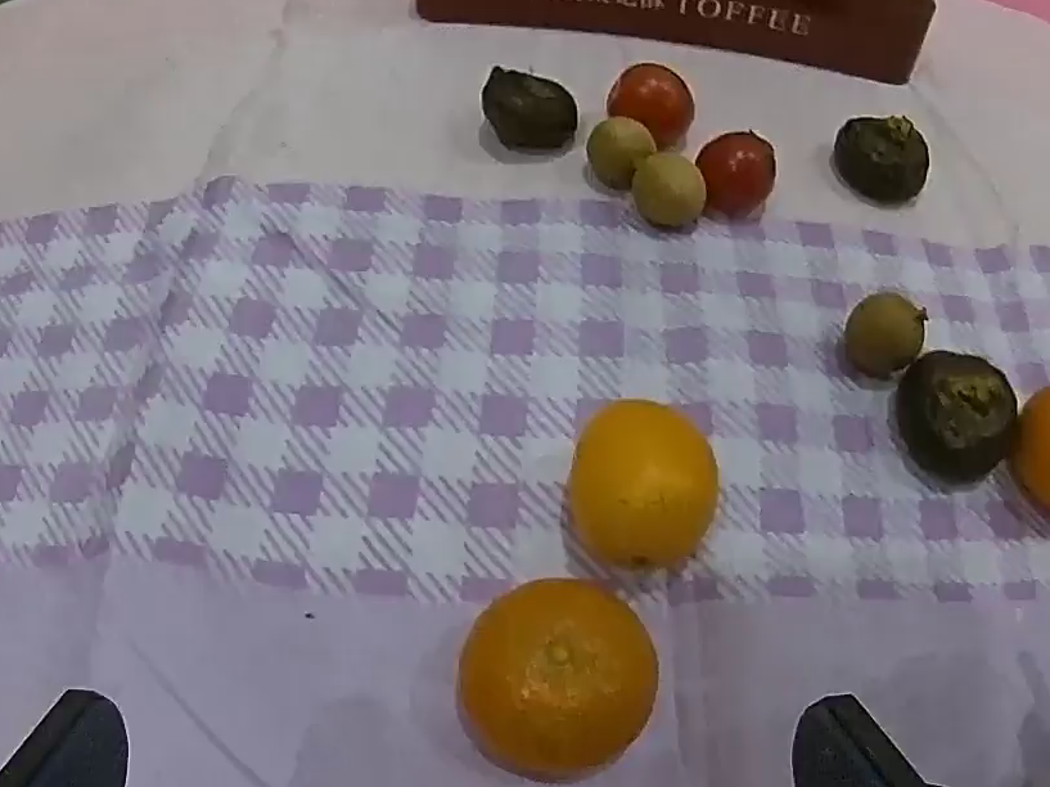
For this image, determine the depth of the dark round fruit @ x=956, y=410. Reply in plain English.
The dark round fruit @ x=956, y=410 sits about 183mm away.
how wide the orange @ x=557, y=665 is? Reply in plain English.
Around 40mm across.
the depth at the orange @ x=557, y=665? Reply in plain English.
146mm.
